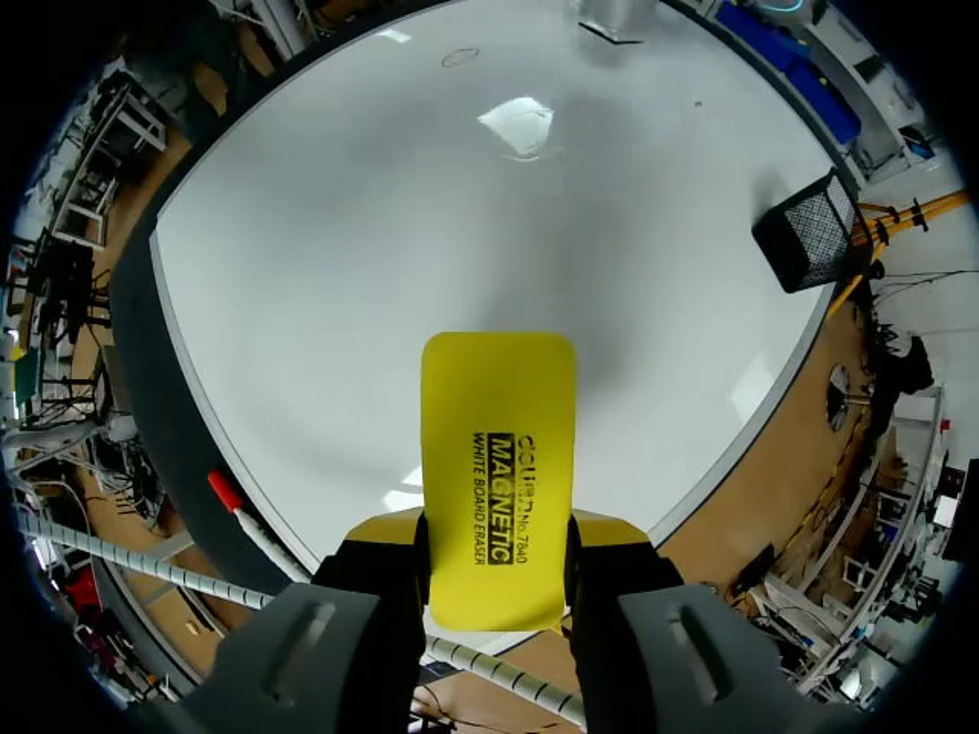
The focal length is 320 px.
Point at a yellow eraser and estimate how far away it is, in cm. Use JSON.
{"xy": [497, 390], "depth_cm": 9.2}
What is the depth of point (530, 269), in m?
0.195
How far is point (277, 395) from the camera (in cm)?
19.0
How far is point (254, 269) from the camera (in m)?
0.190
